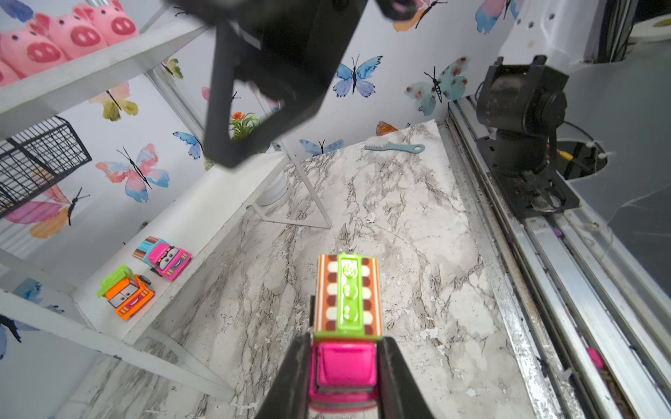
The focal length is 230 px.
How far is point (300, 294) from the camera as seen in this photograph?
1.243 feet

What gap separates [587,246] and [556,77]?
18.0 centimetres

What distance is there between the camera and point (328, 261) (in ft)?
0.29

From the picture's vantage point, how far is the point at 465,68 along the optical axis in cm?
57.6

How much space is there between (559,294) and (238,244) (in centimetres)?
54.6

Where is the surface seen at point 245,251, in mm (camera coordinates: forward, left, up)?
(512, 204, -77)

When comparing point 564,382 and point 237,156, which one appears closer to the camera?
point 237,156

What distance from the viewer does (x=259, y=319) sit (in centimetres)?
37.4

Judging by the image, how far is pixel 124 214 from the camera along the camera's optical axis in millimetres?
539

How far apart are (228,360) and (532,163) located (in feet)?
1.67

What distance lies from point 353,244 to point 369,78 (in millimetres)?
433

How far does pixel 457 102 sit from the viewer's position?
61.7 cm

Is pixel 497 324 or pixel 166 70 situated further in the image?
pixel 166 70

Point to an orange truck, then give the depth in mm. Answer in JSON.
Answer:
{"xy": [125, 293], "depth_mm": 220}

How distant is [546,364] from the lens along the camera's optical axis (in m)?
0.23

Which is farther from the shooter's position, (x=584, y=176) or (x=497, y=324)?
(x=584, y=176)

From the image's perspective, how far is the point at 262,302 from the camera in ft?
1.30

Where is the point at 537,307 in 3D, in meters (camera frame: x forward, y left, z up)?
(0.265, -0.224, -0.100)

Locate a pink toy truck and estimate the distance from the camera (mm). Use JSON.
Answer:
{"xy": [346, 326], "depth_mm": 74}
